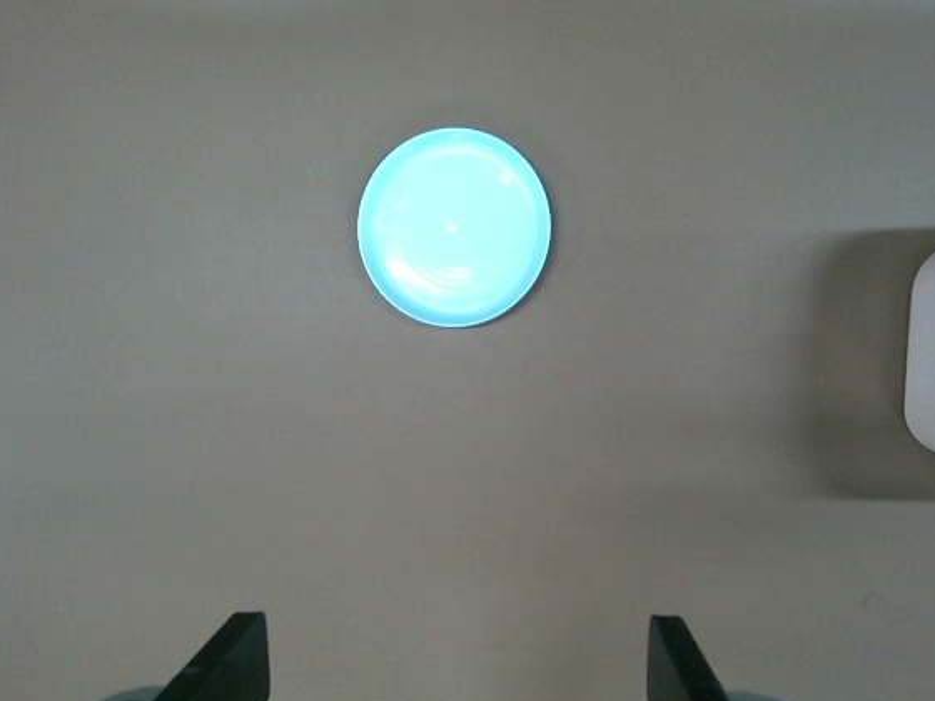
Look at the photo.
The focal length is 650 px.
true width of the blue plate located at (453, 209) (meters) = 0.19
